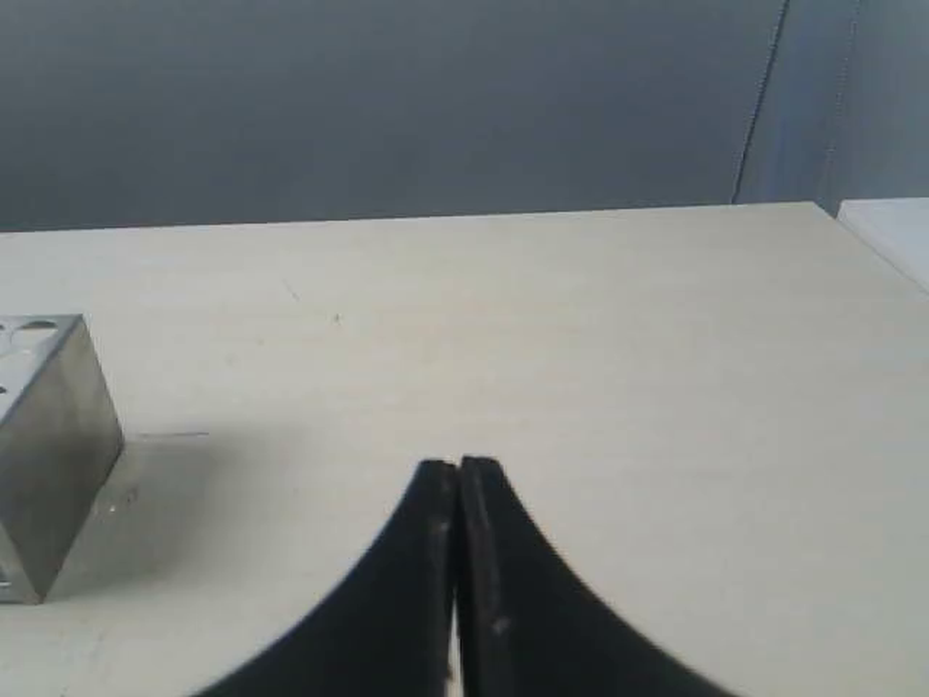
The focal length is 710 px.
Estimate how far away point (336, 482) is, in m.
0.383
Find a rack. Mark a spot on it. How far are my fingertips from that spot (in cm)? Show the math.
Where the fingertips would meet: at (459, 510), depth ≈ 12.0 cm
Rack: at (51, 452), depth ≈ 33.5 cm
Forward = object depth - fingertip depth = 33.5 - 12.0 = 21.5 cm
Right of the fingertips ≈ -19.0 cm
Down from the fingertips ≈ 2.9 cm
Total distance = √(forward² + right² + down²) = √(21.5² + (-19.0)² + 2.9²) = 28.8 cm
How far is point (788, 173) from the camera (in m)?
0.952
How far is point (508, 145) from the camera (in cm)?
88.1
